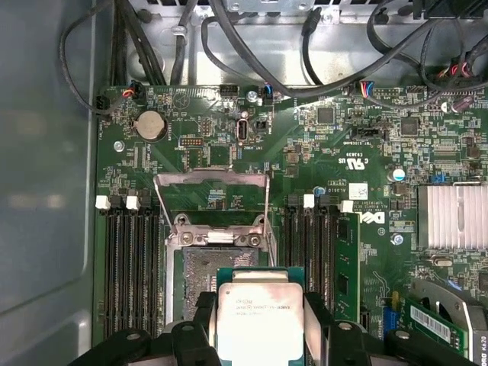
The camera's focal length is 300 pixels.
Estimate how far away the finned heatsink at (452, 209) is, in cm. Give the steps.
Actual size ≈ 4.1 cm
Edge pixels: (452, 185), (452, 248)
Apparent size = 248 - 185 = 63 px
Depth = focal length * actual size / apparent size = 300 * 4.1 / 63 = 19.5 cm
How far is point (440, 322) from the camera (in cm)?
15.0
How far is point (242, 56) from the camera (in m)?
0.167
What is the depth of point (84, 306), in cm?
20.5
